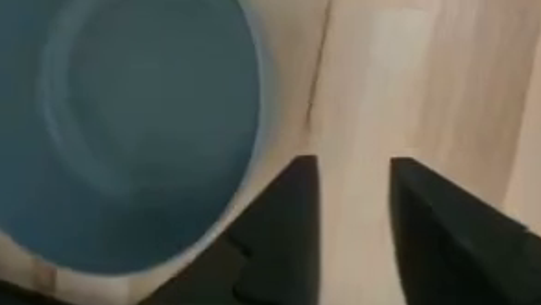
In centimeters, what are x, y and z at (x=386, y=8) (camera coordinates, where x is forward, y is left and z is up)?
(26.6, -5.3, 6.5)

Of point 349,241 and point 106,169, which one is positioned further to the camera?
point 106,169

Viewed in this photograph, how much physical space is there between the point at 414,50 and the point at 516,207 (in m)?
0.08

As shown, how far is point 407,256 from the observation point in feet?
0.32

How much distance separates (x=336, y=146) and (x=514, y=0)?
4.08 inches

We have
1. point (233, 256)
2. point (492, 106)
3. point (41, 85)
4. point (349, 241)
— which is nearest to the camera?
point (233, 256)

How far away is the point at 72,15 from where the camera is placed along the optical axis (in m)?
0.31

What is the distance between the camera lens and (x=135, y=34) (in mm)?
306

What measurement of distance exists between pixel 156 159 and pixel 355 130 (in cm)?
10.6

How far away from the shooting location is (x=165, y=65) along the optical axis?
1.000ft

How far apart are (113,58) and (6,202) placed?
86 mm

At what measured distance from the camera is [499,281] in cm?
6.5

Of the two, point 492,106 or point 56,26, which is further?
point 56,26

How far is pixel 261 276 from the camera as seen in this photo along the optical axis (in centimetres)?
6.6

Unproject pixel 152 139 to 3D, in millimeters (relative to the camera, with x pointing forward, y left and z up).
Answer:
(317, 60, 7)

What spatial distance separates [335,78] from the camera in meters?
0.28

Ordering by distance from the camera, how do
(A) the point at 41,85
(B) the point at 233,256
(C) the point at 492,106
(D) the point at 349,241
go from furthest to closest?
1. (A) the point at 41,85
2. (D) the point at 349,241
3. (C) the point at 492,106
4. (B) the point at 233,256

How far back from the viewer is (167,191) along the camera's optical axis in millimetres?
318

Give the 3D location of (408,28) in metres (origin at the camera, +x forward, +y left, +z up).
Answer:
(0.265, -0.063, 0.056)

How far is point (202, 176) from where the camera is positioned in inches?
12.12

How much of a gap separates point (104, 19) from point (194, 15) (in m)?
0.05

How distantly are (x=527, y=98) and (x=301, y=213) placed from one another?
206mm

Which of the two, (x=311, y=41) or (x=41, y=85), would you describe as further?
(x=41, y=85)
